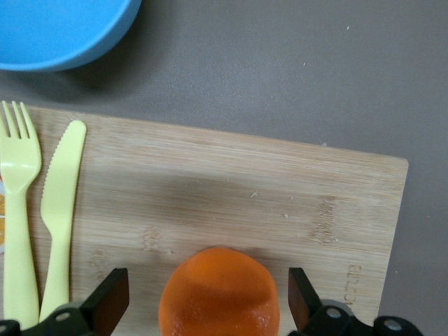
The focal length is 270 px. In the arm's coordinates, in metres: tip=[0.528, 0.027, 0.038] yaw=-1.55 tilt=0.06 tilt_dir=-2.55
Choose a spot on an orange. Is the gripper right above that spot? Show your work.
Orange: pixel (218, 294)
Where the gripper would land: (209, 273)
Error right in the picture ≈ 0.006 m
Error up in the picture ≈ -0.004 m
Picture right, in the arm's axes = (cos(yaw), sin(yaw)) = (cos(-1.55), sin(-1.55)) = (0.021, -1.000)
Picture up, in the arm's axes = (-sin(yaw), cos(yaw)) = (1.000, 0.021)
Move = error right × picture right + error up × picture up = 0.006 × (0.021, -1.000) + (-0.004) × (1.000, 0.021) = (-0.004, -0.006) m
New position = tip + move = (0.528, 0.027) + (-0.004, -0.006) = (0.524, 0.021) m
Distance to move = √((-0.004)² + (-0.006)²) = 0.007 m
Lined up (within 0.02 m)? 0.007 < 0.02, so yes
